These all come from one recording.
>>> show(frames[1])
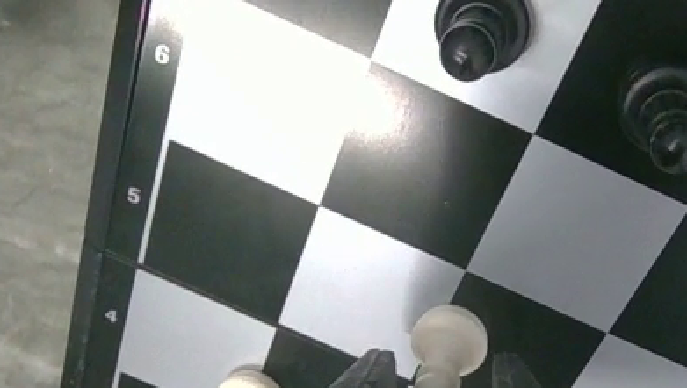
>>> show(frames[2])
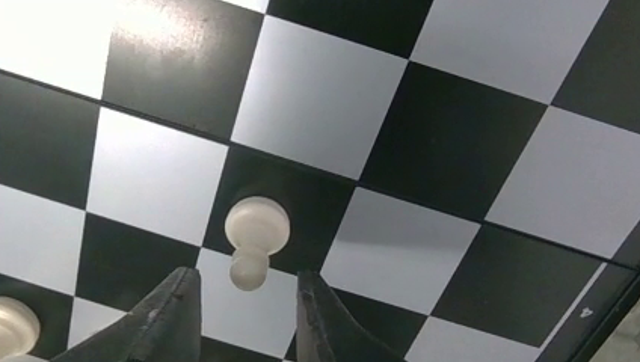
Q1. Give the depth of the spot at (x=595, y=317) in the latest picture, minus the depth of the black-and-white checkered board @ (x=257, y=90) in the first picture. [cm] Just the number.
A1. 2.5

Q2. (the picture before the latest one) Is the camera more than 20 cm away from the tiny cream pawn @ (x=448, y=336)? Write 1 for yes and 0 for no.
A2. 0

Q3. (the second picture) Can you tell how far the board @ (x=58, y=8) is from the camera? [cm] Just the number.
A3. 14.0

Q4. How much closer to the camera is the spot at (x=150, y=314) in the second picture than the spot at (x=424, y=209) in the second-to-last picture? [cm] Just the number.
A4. 4.0

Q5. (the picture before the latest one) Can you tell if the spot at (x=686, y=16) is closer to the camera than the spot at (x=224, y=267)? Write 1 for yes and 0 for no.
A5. 1

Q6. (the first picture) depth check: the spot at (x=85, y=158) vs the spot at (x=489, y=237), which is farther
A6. spot at (x=85, y=158)

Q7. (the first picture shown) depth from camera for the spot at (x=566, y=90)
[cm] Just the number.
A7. 13.0

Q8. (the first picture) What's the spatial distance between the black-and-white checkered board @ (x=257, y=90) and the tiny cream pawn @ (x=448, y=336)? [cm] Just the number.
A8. 6.0

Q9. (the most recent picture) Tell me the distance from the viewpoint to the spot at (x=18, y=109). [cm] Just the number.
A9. 15.3

